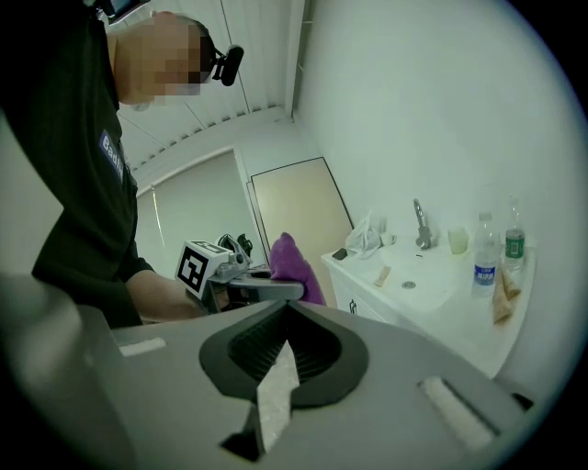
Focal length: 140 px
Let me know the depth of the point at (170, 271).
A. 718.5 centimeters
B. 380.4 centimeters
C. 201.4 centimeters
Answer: C
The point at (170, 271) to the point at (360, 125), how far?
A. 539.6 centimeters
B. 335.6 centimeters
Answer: B
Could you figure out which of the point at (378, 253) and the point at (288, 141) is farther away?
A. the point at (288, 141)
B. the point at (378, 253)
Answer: A
